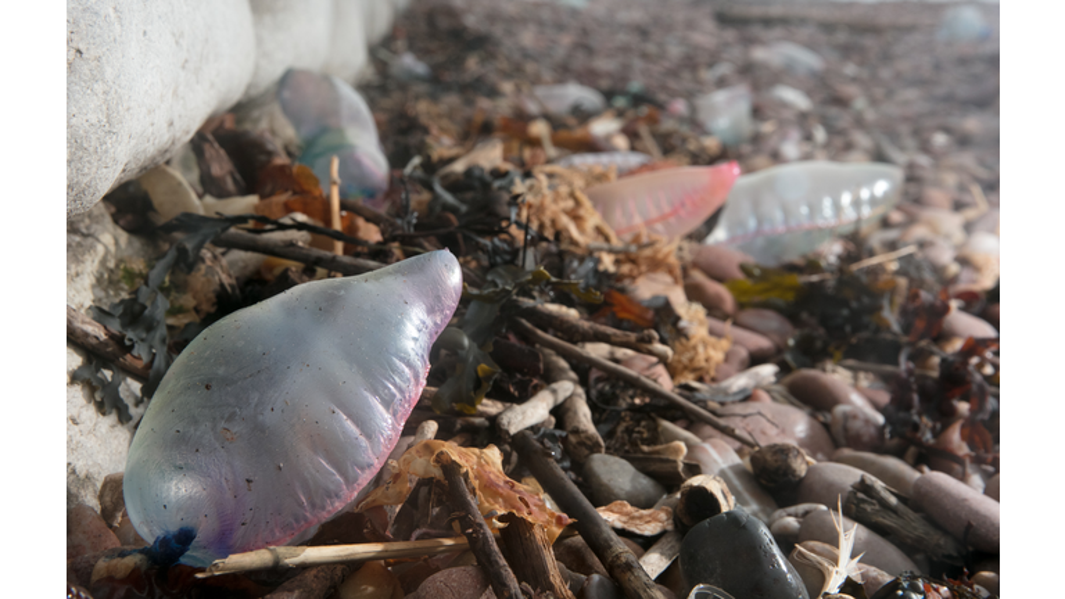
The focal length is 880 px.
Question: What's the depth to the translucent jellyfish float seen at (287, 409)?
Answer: 0.285 meters

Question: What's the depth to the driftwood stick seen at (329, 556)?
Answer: 0.297 meters

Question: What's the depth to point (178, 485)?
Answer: 0.275 meters

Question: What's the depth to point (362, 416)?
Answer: 0.291 meters

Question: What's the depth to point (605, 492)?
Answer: 0.378 meters

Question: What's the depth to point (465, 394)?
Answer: 0.364 meters

